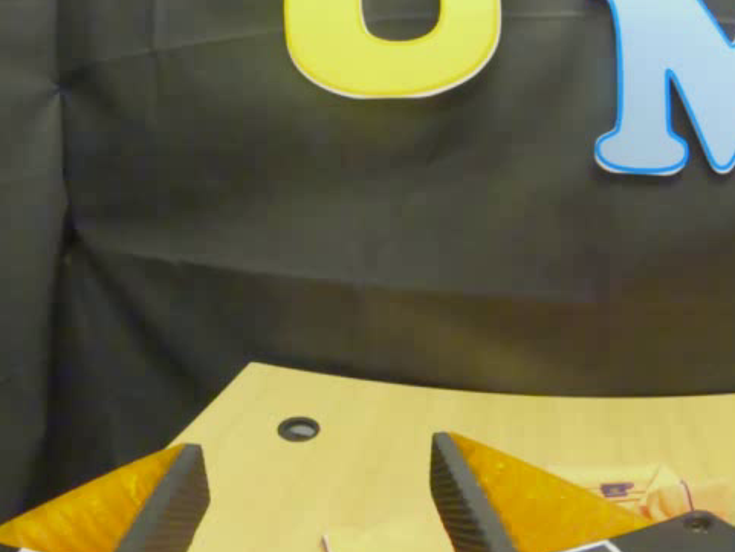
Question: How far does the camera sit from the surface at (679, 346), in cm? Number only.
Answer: 63

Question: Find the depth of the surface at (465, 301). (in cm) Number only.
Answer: 71

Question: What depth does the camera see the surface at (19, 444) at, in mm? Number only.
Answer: 742

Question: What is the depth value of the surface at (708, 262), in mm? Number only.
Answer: 581

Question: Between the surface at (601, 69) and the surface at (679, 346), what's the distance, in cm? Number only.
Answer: 47

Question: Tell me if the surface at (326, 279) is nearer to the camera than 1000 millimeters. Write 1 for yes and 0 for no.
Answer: 1

